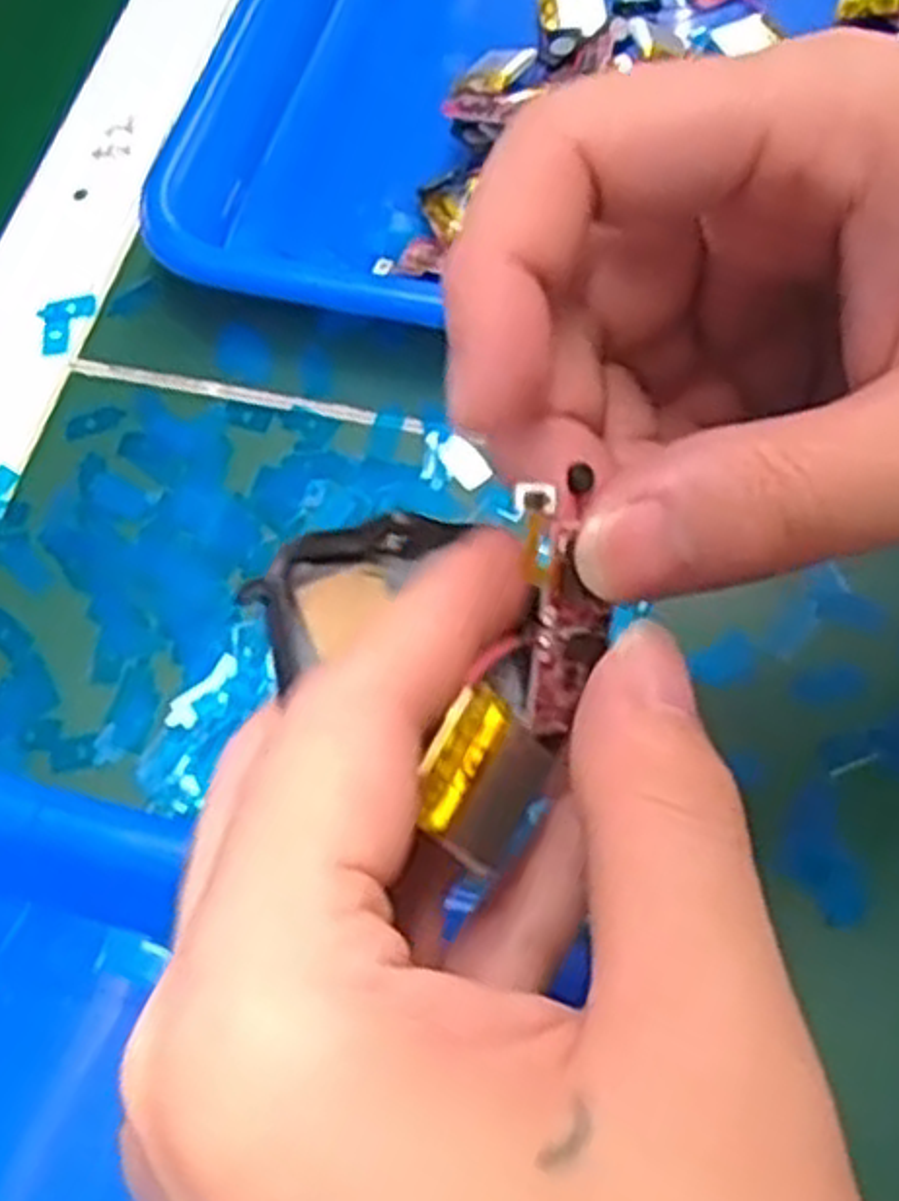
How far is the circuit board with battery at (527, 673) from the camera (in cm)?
16.9
